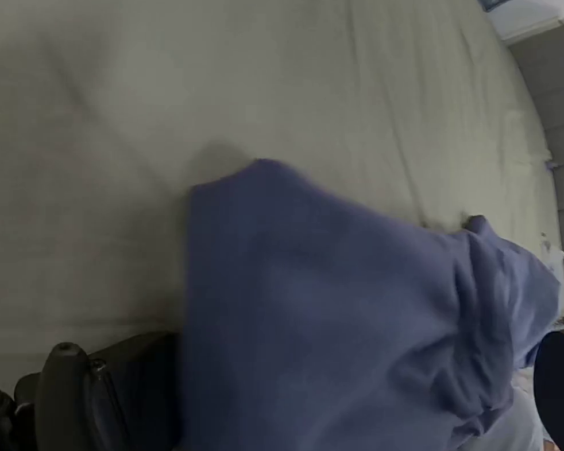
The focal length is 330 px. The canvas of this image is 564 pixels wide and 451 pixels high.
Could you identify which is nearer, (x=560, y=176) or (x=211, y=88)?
(x=211, y=88)

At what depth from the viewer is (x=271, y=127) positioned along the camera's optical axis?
0.161 meters

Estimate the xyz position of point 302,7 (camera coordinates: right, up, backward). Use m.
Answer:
(0.007, 0.148, -0.190)

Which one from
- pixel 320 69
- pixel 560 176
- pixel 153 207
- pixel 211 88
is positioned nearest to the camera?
pixel 153 207

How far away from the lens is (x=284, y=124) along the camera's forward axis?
16.7 cm

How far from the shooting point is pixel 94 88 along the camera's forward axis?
4.22 inches

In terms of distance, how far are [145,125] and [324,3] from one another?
0.575 ft

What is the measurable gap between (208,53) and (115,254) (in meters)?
0.099

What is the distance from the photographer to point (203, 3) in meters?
0.140

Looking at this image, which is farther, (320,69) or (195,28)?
(320,69)

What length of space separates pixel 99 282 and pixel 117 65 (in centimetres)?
8.1

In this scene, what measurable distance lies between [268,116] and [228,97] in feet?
0.078

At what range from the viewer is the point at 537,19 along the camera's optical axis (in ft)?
2.948

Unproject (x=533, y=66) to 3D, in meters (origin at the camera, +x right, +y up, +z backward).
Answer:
(0.944, 0.606, -0.880)

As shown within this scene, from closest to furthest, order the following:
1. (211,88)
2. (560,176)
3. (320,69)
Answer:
(211,88), (320,69), (560,176)

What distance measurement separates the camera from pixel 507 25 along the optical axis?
966mm

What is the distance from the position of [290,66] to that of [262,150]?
0.061 meters

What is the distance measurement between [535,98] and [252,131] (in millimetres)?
1238

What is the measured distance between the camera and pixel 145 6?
120 mm

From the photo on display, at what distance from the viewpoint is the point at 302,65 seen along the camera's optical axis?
18.2 centimetres

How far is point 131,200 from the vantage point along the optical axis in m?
0.115

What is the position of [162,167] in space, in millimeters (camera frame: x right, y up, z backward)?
(-48, 21, -124)

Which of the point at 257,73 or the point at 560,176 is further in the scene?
the point at 560,176
